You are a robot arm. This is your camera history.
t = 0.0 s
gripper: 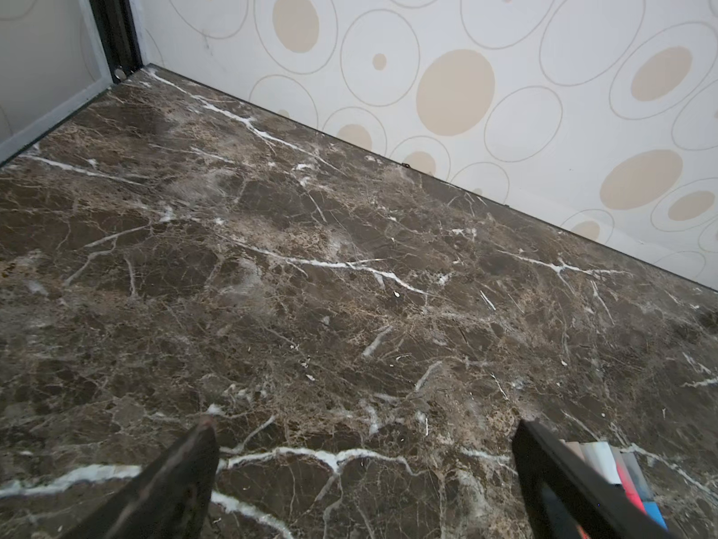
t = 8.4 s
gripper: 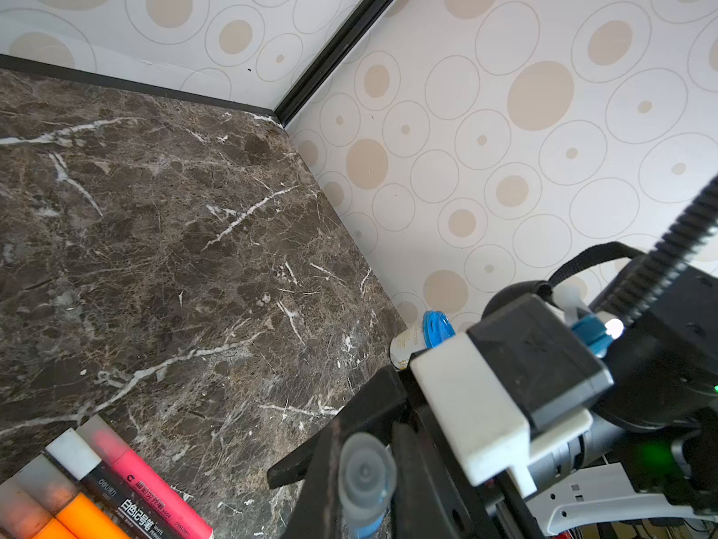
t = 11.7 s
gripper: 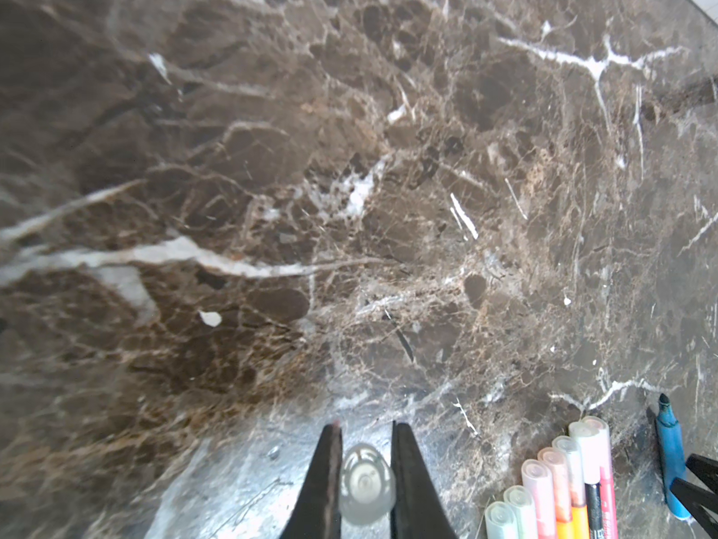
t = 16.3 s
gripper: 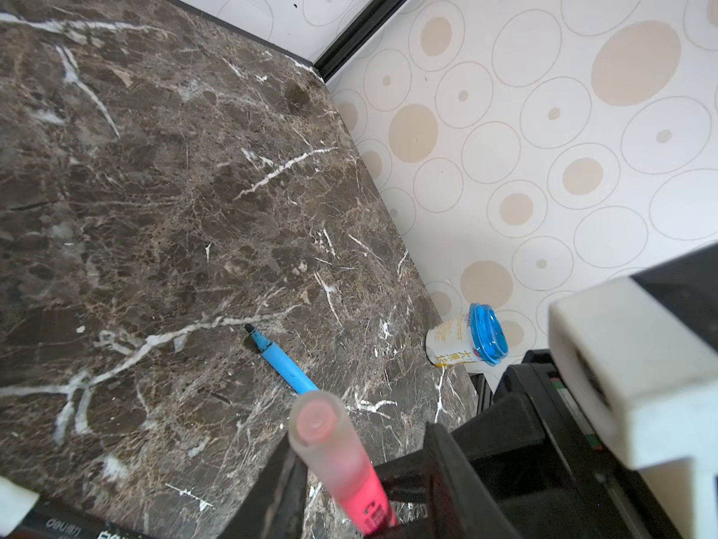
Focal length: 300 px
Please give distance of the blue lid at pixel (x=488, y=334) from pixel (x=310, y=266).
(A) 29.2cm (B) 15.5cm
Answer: A
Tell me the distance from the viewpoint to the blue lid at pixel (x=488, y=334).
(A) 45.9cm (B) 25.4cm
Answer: A
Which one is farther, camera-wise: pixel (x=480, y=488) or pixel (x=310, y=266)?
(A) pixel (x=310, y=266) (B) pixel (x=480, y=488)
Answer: A
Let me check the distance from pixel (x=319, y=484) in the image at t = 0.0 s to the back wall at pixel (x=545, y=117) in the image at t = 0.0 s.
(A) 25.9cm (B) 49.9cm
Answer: B
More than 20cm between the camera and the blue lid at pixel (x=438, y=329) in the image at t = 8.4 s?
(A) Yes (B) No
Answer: A
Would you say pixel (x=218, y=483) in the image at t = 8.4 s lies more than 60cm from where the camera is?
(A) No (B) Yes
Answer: A
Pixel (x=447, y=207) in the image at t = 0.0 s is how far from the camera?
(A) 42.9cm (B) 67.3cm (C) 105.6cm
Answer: A
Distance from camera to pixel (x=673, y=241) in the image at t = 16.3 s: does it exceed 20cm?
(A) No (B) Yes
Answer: B
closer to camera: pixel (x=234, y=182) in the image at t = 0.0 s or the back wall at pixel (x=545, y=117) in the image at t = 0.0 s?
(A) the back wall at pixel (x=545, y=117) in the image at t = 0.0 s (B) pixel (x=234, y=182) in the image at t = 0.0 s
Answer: B
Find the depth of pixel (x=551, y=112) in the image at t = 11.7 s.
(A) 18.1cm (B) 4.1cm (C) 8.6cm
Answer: A
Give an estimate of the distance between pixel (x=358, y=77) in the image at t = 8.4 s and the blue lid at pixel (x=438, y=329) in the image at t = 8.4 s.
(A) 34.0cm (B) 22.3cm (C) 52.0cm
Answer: C
